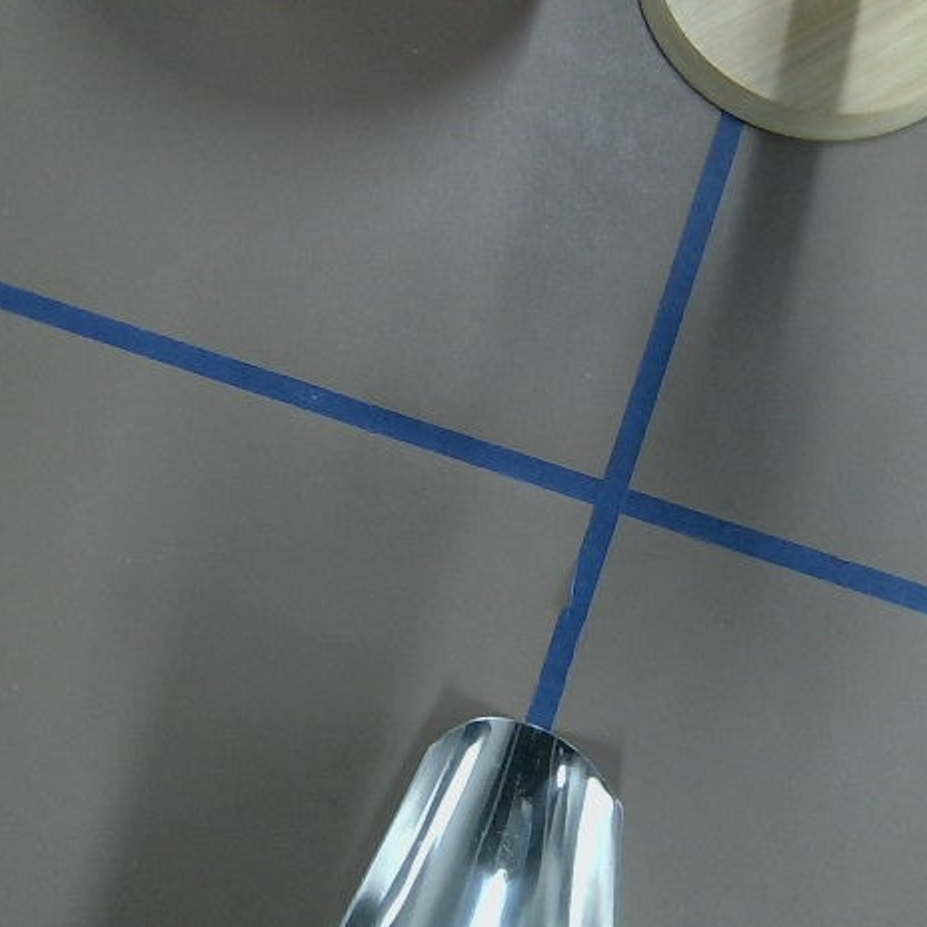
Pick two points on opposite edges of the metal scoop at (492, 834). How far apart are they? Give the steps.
Real span ≈ 8.1 cm
Edges: (386, 834), (618, 834)
Span in pixels = 618 - 386 = 232 px
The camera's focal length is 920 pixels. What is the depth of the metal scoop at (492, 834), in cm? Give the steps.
Distance from the camera = focal length * real span / span in pixels = 920 * 8.1 / 232 = 32.1 cm
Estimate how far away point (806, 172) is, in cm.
36.0
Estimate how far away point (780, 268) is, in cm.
35.6
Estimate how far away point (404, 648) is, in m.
0.34
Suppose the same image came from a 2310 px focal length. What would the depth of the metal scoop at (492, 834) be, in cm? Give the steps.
Distance from the camera = focal length * real span / span in pixels = 2310 * 8.1 / 232 = 80.7 cm
